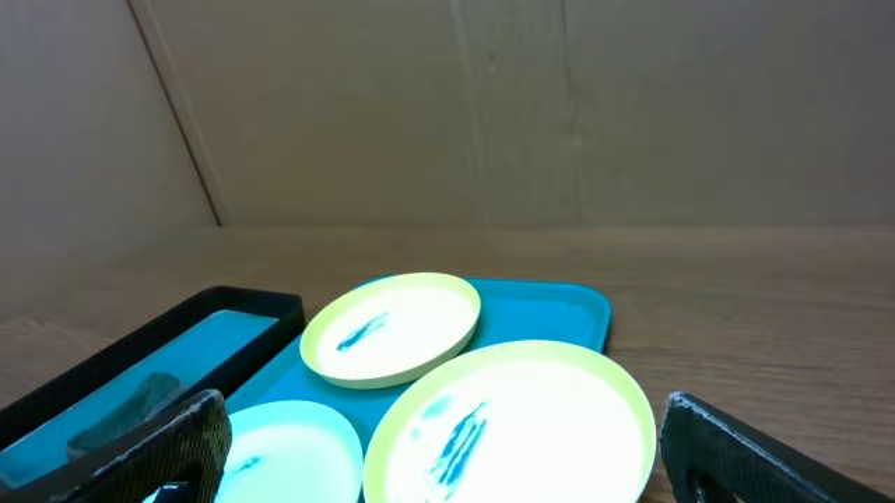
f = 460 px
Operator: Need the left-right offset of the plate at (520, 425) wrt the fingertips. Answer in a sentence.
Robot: The side offset from the fingertips to the plate at (520, 425) works out to 5.3 cm to the right.
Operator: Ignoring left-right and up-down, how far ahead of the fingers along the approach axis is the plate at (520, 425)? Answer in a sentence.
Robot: Looking down the gripper's axis, the fingertips are behind the plate at (520, 425) by 16.3 cm.
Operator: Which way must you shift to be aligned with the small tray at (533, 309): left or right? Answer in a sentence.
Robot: The small tray at (533, 309) is positioned to the gripper's right.
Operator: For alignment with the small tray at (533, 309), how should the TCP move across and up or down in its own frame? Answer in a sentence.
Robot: To center the small tray at (533, 309) on the tool axis, the gripper moves 8.7 cm to the right and 17.1 cm down.
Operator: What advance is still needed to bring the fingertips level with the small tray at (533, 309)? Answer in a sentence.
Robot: Along the gripper's pointing direction, the small tray at (533, 309) lies ahead of the fingertips by 31.6 cm.
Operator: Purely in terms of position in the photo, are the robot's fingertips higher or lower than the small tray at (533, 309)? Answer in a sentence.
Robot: In the photo, the robot's fingertips appear lower than the small tray at (533, 309).
